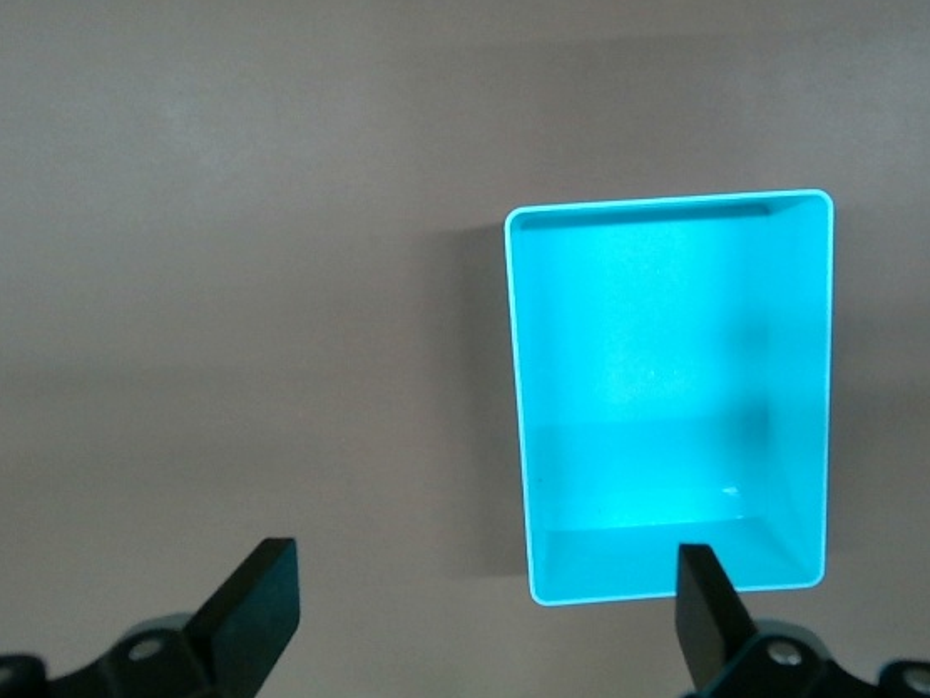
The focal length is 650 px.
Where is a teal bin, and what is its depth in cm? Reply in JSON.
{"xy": [671, 317], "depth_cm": 58.9}
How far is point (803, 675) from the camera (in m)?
0.098
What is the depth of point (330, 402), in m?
0.597
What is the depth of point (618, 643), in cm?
64.5
